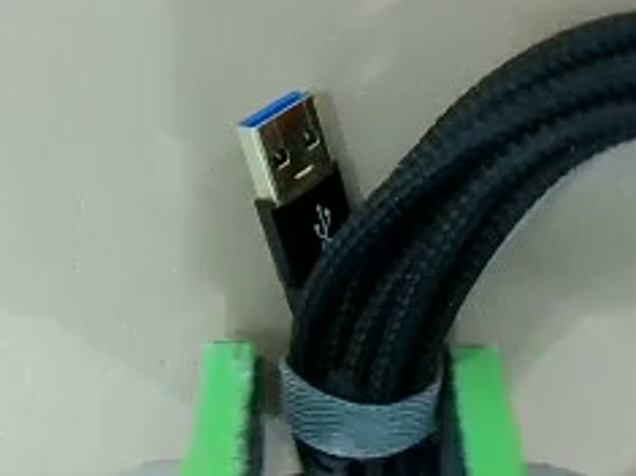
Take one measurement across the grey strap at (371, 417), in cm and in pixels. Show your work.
Actual span ≈ 2.3 cm
Opposite edges: (283, 408), (434, 424)
Apparent span = √((434 - 283)² + (424 - 408)²) = 152 px
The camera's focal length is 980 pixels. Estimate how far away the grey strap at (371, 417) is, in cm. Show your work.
Depth = focal length × actual span / apparent span = 980 × 2.3 / 152 = 14.8 cm
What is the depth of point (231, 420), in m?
0.126
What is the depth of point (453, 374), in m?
0.142
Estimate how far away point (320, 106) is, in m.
0.146
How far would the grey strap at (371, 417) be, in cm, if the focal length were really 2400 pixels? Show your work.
Depth = focal length × actual span / apparent span = 2400 × 2.3 / 152 = 36.3 cm
